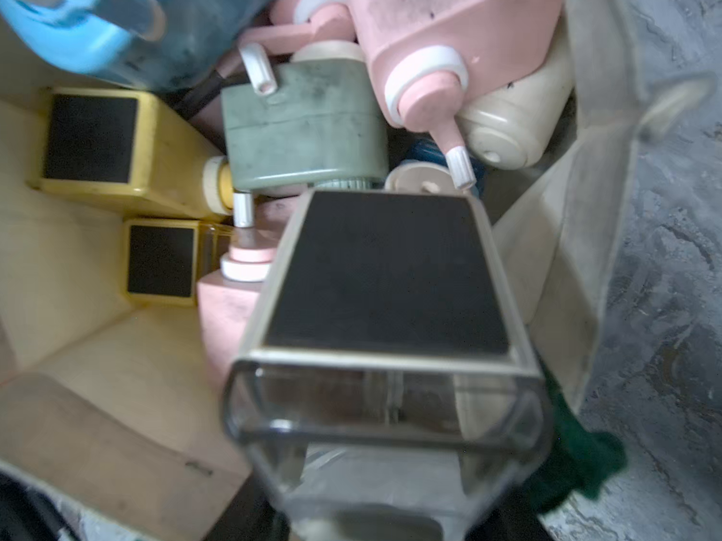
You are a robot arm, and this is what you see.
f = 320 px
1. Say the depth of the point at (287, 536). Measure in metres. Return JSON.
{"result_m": 0.08}
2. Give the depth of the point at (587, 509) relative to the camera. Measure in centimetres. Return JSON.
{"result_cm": 19}
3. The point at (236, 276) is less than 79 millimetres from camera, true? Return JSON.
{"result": false}
